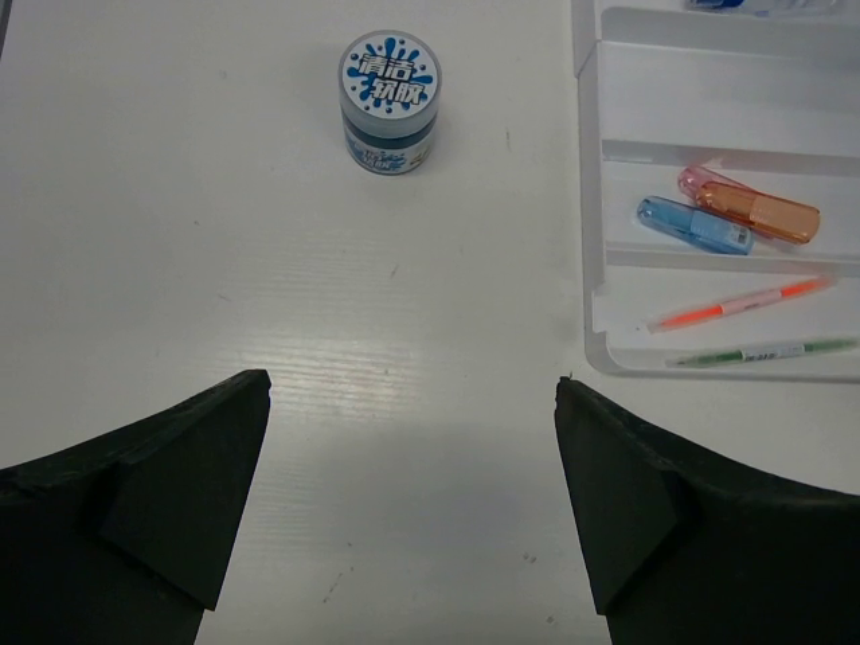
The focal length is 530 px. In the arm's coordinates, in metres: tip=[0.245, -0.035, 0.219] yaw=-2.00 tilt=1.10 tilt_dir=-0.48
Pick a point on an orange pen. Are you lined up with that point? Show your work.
Orange pen: at (769, 296)
Where the gripper would land if lowered straight down: (390, 417)
Offset right in the image ≈ 0.273 m
Offset up in the image ≈ 0.091 m
Image right, in the arm's axes = (cos(yaw), sin(yaw)) = (cos(-2.00), sin(-2.00)) = (-0.416, -0.909)
Image up, in the arm's axes = (-sin(yaw), cos(yaw)) = (0.909, -0.416)
Move = offset right × image right + offset up × image up = 0.273 × (-0.416, -0.909) + 0.091 × (0.909, -0.416) = (-0.031, -0.286) m
Target = tip + move = (0.245, -0.035) + (-0.031, -0.286) = (0.214, -0.321) m
Distance to move = √((-0.031)² + (-0.286)²) = 0.288 m
Lined up (within 0.02 m)? 0.288 ≥ 0.02, so no
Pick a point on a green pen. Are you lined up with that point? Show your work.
Green pen: at (781, 350)
Where the gripper would land if lowered straight down: (390, 417)
Offset right in the image ≈ 0.281 m
Offset up in the image ≈ 0.052 m
Image right, in the arm's axes = (cos(yaw), sin(yaw)) = (cos(-2.00), sin(-2.00)) = (-0.416, -0.909)
Image up, in the arm's axes = (-sin(yaw), cos(yaw)) = (0.909, -0.416)
Move = offset right × image right + offset up × image up = 0.281 × (-0.416, -0.909) + 0.052 × (0.909, -0.416) = (-0.070, -0.277) m
Target = tip + move = (0.245, -0.035) + (-0.070, -0.277) = (0.175, -0.312) m
Distance to move = √((-0.070)² + (-0.277)²) = 0.286 m
Lined up (within 0.02 m)? 0.286 ≥ 0.02, so no
